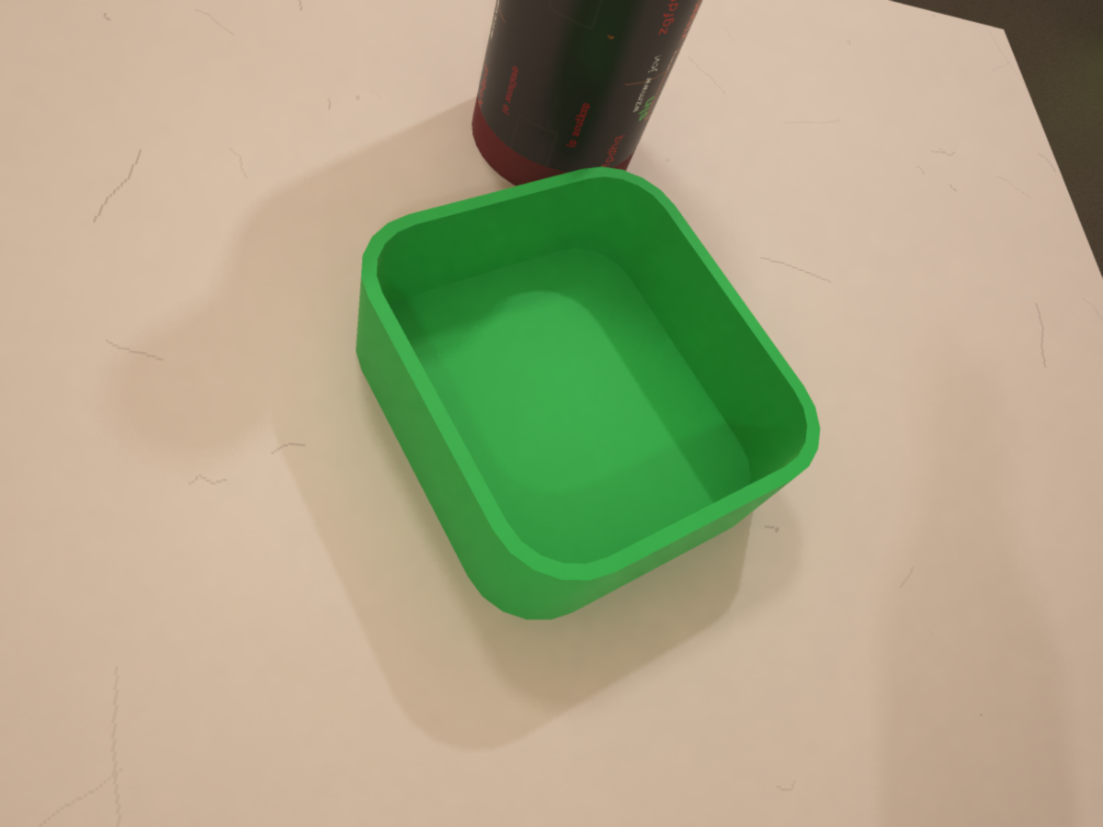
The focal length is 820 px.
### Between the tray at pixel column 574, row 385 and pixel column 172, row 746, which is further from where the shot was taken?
the tray at pixel column 574, row 385

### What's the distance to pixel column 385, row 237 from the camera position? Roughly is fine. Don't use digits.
nine inches

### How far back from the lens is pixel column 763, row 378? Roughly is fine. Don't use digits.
ten inches

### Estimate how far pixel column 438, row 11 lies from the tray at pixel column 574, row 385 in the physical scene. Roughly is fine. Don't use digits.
seven inches

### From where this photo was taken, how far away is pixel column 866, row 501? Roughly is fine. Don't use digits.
eleven inches

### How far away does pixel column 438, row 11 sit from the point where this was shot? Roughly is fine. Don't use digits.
fourteen inches

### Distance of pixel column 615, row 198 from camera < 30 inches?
yes

